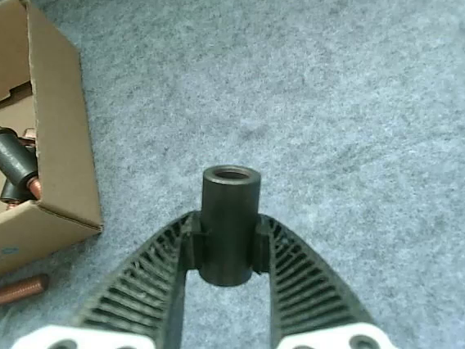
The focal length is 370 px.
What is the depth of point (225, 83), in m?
0.23
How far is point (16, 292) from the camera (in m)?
0.20
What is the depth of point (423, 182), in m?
0.17
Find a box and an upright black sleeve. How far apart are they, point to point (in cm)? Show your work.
Box: pixel (58, 120), depth ≈ 20.9 cm
Upright black sleeve: pixel (231, 192), depth ≈ 10.9 cm
Gap in the image plane ≈ 10.7 cm
Depth gap = 20.9 - 10.9 = 10.0 cm
Total distance = √(gap in the image plane² + depth gap²) = √(10.7² + 10.0²) = 14.6 cm
